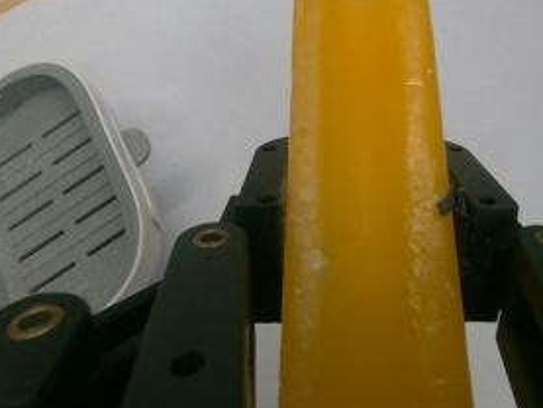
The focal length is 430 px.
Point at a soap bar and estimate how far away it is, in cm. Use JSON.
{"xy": [373, 318], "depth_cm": 7.2}
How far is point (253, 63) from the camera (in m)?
0.27
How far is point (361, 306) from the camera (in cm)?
7.3
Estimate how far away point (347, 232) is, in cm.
7.7
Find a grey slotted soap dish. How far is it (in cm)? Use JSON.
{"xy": [46, 203], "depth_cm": 19.7}
